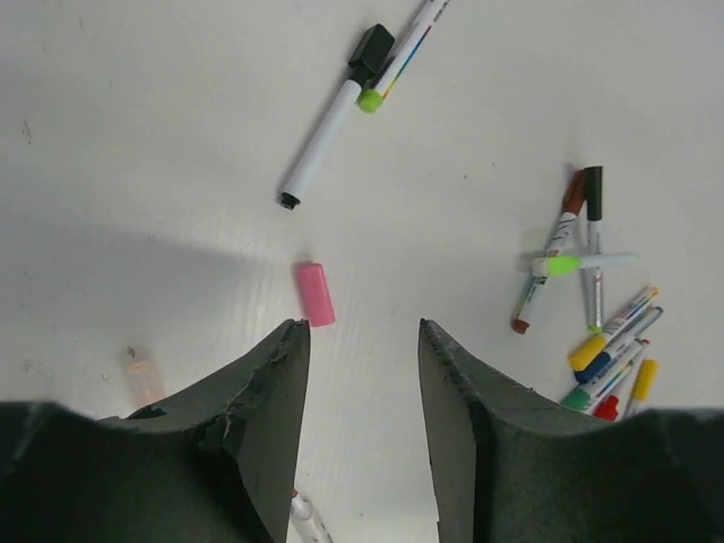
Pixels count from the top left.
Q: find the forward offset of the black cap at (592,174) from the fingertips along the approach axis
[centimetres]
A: 18.2 cm.
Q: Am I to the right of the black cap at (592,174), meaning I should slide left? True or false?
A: False.
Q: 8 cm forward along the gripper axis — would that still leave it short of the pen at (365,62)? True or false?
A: True.
